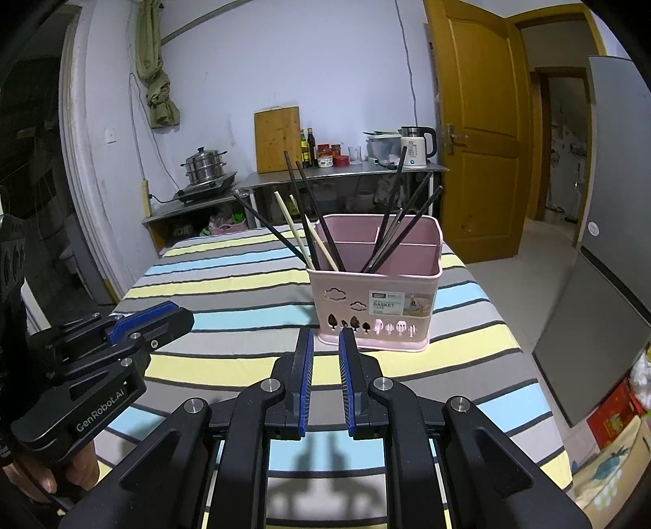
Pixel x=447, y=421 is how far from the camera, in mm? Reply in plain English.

The camera is separated from pixel x=447, y=421 by 61 millimeters.

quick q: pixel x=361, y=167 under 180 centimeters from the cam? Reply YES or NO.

YES

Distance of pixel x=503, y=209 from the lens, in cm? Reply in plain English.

In camera coordinates, pixel x=503, y=209 has a depth of 143.2 centimeters.

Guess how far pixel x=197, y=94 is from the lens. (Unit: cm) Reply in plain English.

Pixel x=197, y=94 sits 127.0 centimeters from the camera.

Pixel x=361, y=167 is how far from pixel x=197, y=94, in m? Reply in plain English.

The Euclidean distance from pixel x=197, y=94 to pixel x=361, y=167 measures 1.292 meters.

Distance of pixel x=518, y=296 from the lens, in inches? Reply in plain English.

Looking through the camera, pixel x=518, y=296 is about 50.3 inches away.

